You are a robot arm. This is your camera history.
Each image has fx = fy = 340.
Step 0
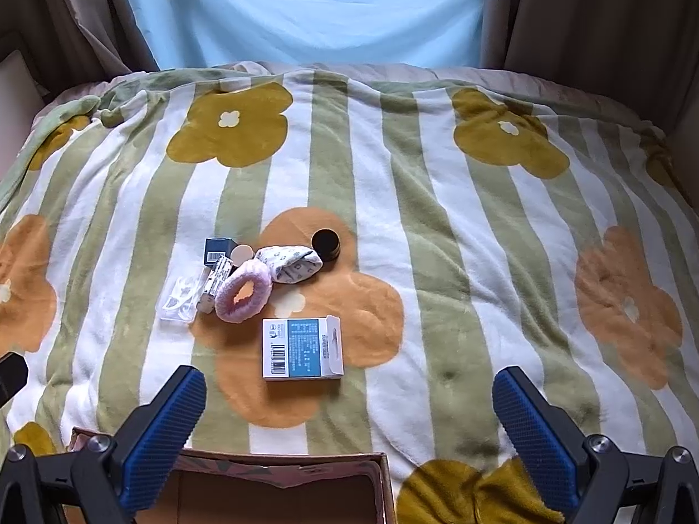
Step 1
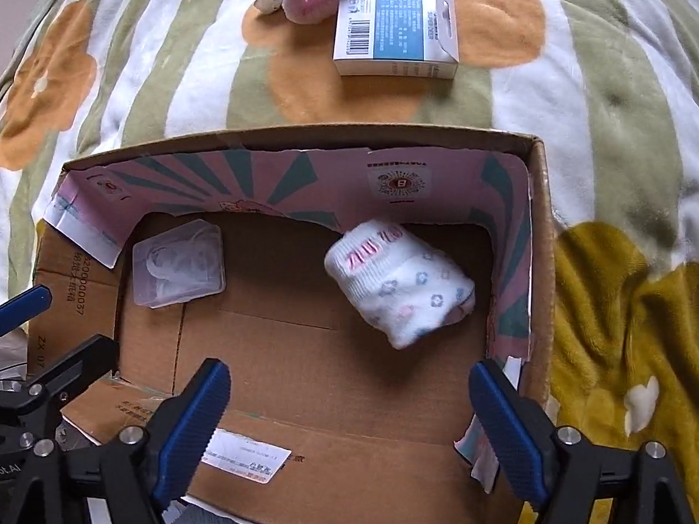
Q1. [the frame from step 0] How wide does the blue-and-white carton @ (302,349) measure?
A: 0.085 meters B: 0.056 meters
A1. A

